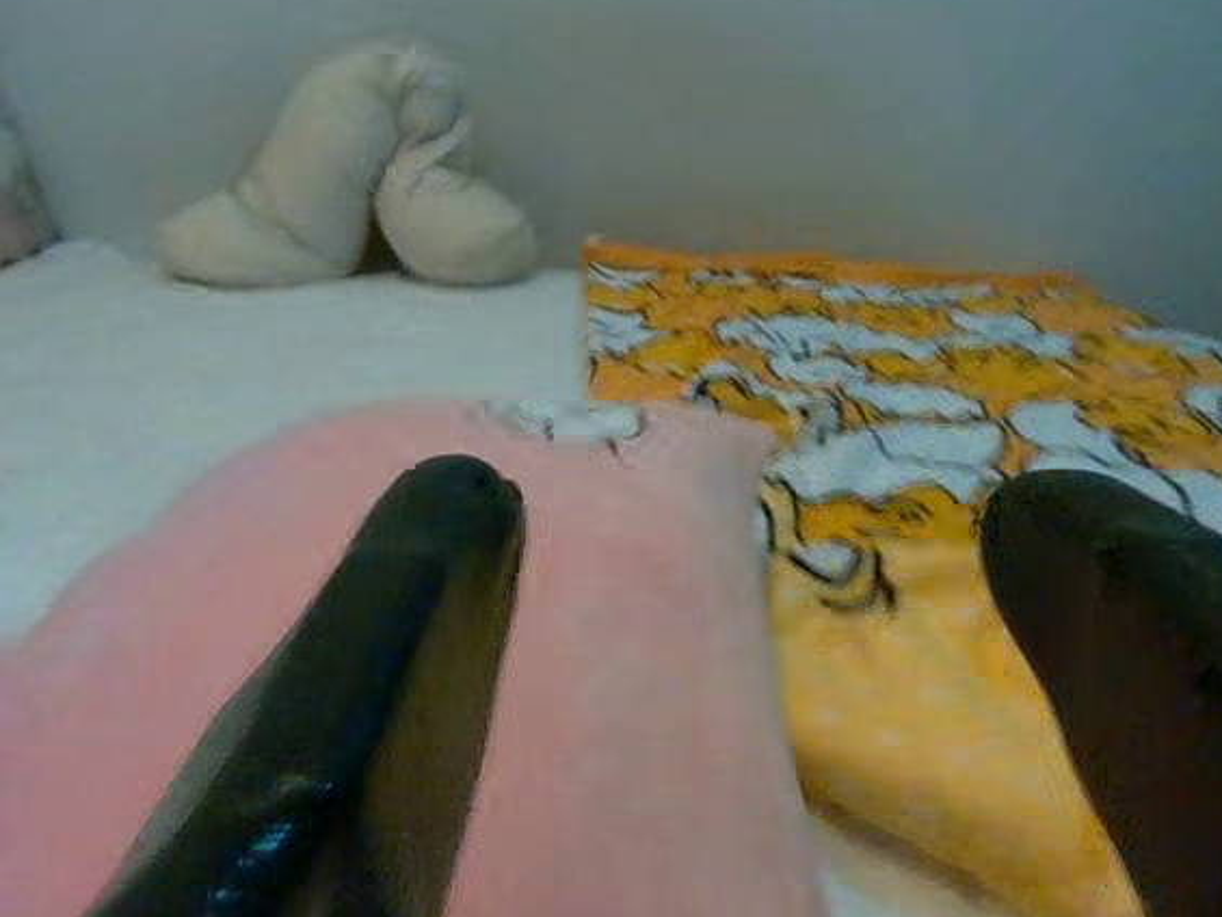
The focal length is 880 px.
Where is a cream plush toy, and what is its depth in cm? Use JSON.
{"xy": [373, 130], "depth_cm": 111.9}
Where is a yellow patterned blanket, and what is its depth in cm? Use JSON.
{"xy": [915, 386], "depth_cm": 83.6}
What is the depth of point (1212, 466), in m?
0.68
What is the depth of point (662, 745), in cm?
23.5
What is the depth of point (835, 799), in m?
0.34
